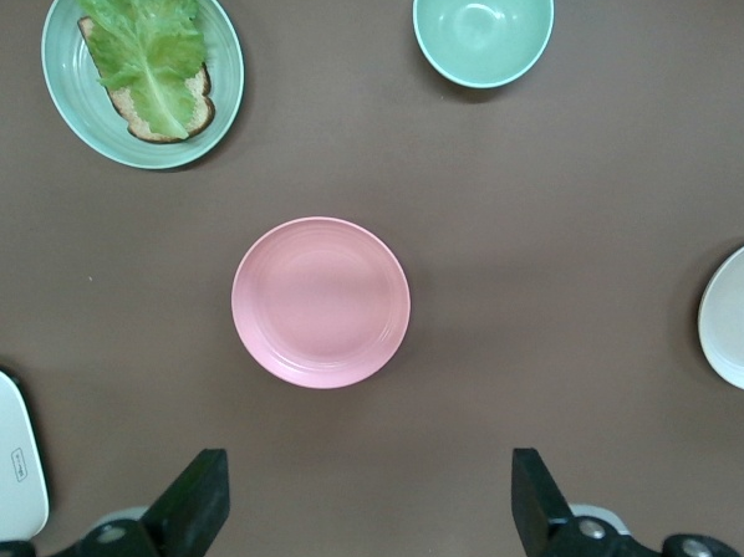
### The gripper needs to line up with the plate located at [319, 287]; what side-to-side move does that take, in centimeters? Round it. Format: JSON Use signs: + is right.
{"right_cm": -9}

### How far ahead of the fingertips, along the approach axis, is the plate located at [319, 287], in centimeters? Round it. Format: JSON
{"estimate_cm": 40}

